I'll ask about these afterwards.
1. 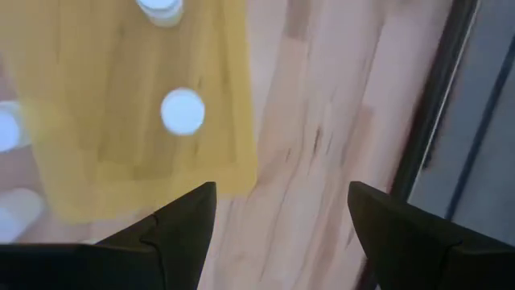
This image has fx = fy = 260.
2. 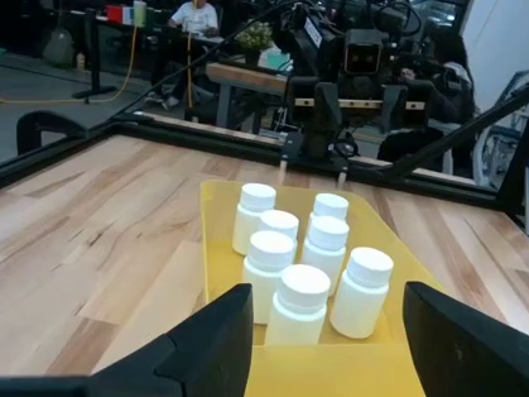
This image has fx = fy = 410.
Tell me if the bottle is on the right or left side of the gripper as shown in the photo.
Right
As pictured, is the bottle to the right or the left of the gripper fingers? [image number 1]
Left
